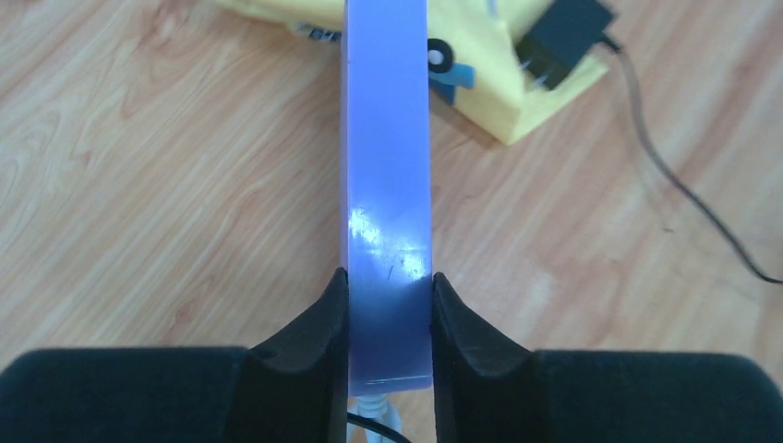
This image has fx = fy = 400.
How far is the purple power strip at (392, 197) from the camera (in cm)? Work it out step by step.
True size ≈ 3.1 cm
Endpoints: (342, 198), (430, 197)
Apparent size = √((430 − 342)² + (198 − 197)²) = 88 px
Distance from the camera = focal length × true size / apparent size = 400 × 3.1 / 88 = 14.1 cm
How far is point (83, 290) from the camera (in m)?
0.197
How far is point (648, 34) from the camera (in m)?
0.258
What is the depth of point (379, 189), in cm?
13.9
